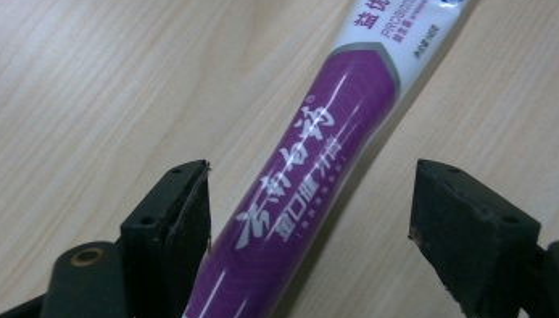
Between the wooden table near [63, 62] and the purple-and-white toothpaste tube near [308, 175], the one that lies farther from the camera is the wooden table.
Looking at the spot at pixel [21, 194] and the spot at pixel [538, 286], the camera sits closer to the spot at pixel [538, 286].
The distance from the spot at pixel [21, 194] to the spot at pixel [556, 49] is 9.6 inches.
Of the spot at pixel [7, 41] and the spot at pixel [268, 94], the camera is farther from the spot at pixel [7, 41].
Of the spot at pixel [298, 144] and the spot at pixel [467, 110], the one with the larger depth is the spot at pixel [467, 110].
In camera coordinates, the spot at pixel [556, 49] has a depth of 5.4 inches.
